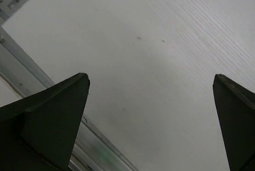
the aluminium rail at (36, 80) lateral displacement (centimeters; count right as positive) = -17.6
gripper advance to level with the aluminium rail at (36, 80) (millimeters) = 97
